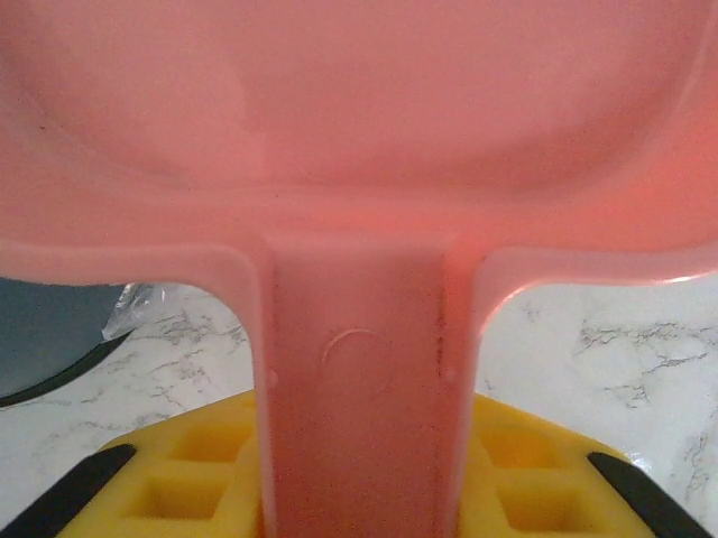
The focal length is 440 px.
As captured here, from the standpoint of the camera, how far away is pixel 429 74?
0.252ft

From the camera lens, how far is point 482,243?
5.4 cm

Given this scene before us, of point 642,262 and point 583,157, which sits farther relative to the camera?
point 583,157

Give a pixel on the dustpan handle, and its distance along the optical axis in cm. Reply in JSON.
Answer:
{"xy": [365, 392], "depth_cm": 5.4}

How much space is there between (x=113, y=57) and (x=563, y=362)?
0.285 metres

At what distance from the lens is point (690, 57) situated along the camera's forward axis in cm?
7.1

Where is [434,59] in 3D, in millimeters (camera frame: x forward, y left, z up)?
(76, -13, 36)

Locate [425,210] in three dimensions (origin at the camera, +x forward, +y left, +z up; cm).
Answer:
(6.5, -1.0, 0.8)

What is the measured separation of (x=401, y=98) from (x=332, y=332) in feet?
0.153

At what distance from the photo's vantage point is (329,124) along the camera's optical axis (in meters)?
0.079

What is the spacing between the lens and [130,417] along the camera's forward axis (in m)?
0.257

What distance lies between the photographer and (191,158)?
8.0 centimetres

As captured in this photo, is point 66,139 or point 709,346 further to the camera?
point 709,346

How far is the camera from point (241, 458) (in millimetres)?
62

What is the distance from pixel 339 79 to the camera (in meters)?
0.077

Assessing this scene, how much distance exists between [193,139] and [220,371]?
0.689 ft

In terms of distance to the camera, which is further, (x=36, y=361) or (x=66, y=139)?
(x=36, y=361)
